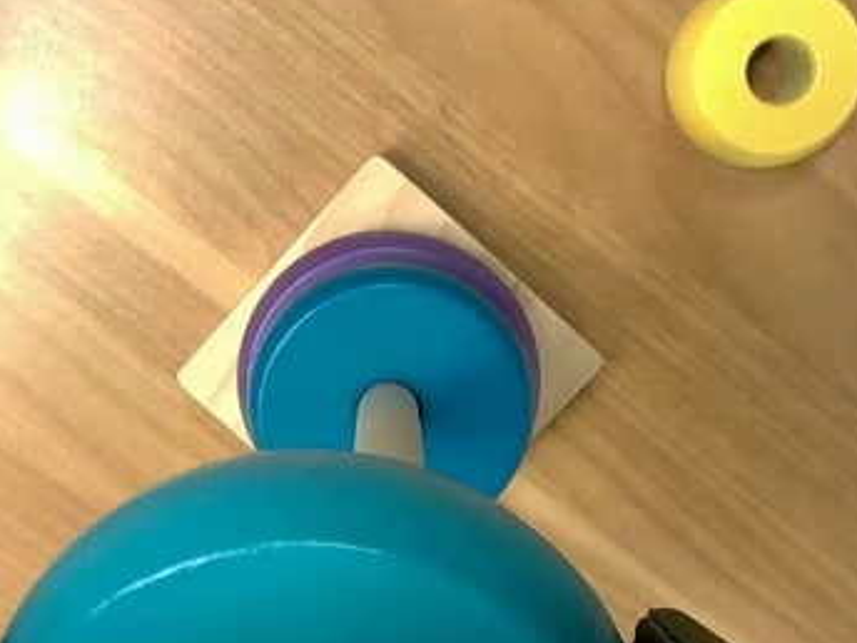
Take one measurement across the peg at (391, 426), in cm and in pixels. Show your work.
Real size ≈ 1.3 cm
Endpoints: (357, 426), (419, 426)
Apparent size = 419 − 357 = 62 px
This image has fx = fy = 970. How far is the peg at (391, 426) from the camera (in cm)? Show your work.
Distance = focal length × real size ÷ apparent size = 970 × 1.3 ÷ 62 = 20.3 cm
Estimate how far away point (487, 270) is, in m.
0.245
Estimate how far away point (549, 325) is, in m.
0.258
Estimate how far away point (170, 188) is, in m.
0.278
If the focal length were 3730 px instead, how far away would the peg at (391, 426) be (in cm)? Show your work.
Distance = focal length × real size ÷ apparent size = 3730 × 1.3 ÷ 62 = 78.2 cm
